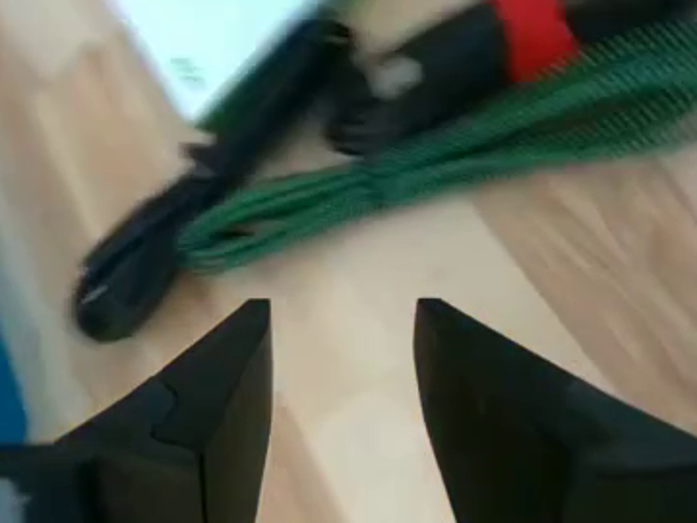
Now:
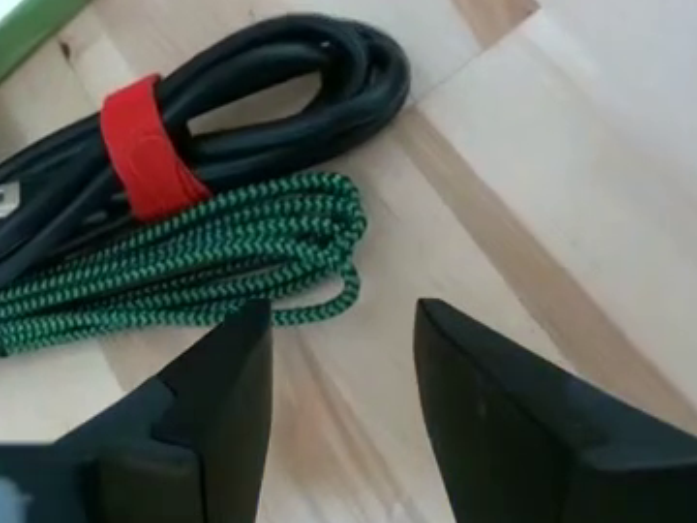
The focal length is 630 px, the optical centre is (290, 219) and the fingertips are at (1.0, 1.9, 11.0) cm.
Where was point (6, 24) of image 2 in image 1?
out of view
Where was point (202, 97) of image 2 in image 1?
out of view
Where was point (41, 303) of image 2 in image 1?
[434, 152]
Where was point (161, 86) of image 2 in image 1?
out of view
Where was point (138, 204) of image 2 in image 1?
[524, 62]
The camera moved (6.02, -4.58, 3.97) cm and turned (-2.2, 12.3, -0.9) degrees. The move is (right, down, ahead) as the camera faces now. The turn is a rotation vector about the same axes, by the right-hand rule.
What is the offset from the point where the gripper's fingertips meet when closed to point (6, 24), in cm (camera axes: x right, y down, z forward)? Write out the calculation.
Match in image 1: out of view, so can't triangulate
Depth by eye: about 16.5 cm
Right of the camera = (x - centre x) * depth / focal length = (6 - 290) * 16.5 / 630 = -7.4 cm
Down from the camera = (y - centre y) * depth / focal length = (24 - 219) * 16.5 / 630 = -5.1 cm
Offset = (right, down, depth) - fingertips = (-7.4, -5.1, 16.5) - (1.0, 1.9, 11.0) = (-8.4, -7.0, 5.5) cm
Between the fingers? no
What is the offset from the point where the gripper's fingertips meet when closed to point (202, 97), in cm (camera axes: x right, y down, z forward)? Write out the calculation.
Match in image 1: out of view, so can't triangulate
Depth by eye: about 13.6 cm
Right of the camera = (x - centre x) * depth / focal length = (202 - 290) * 13.6 / 630 = -1.9 cm
Down from the camera = (y - centre y) * depth / focal length = (97 - 219) * 13.6 / 630 = -2.6 cm
Offset = (right, down, depth) - fingertips = (-1.9, -2.6, 13.6) - (1.0, 1.9, 11.0) = (-2.9, -4.5, 2.6) cm
Between the fingers? no
